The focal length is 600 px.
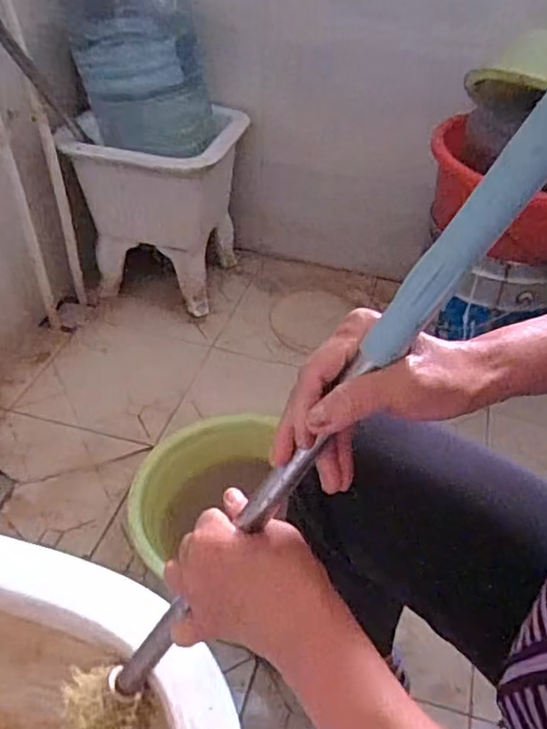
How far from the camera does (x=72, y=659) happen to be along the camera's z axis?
0.568 metres

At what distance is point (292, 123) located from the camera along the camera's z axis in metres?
1.314

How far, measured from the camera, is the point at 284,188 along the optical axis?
55.56 inches

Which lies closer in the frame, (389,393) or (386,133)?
(389,393)

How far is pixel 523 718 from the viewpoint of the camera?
35.1 centimetres

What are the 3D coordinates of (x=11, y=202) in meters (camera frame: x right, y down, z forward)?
(-0.473, -0.293, 1.134)

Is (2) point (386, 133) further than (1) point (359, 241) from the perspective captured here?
No

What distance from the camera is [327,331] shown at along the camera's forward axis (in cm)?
129.1

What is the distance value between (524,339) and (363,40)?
1.011m

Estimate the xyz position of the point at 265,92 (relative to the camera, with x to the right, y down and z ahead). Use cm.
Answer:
(-1.4, -54.6, 124.2)

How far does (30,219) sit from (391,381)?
104.6 centimetres

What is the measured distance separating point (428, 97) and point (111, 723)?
1288mm

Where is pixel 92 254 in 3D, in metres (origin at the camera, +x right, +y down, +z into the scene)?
(-0.383, -0.232, 1.321)

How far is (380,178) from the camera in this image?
145.0cm

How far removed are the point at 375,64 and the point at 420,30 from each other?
0.109 meters

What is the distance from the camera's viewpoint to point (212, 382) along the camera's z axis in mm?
1207

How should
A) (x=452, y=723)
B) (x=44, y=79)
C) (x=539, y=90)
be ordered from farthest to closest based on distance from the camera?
1. (x=44, y=79)
2. (x=539, y=90)
3. (x=452, y=723)

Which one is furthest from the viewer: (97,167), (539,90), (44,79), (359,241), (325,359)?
(359,241)

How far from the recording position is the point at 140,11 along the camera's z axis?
1.110 metres

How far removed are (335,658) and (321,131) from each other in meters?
1.237

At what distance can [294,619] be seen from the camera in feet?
1.047

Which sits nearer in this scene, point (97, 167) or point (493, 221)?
point (493, 221)

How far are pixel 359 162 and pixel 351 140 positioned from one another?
60mm
